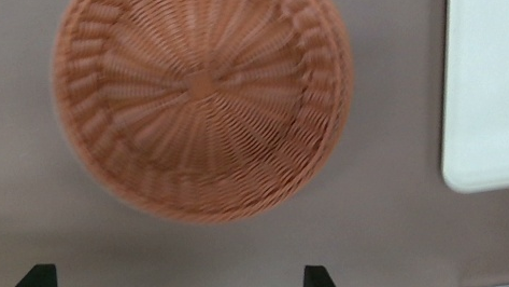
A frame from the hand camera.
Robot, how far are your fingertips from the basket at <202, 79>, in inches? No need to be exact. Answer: 12 inches
